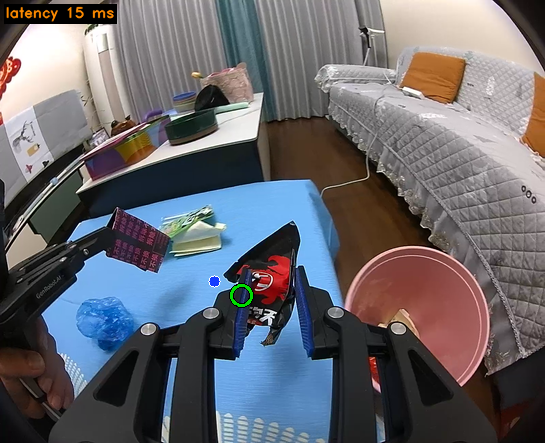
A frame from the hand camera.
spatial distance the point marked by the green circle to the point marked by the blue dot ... 193 mm
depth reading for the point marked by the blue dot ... 267 mm
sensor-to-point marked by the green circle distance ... 91 mm
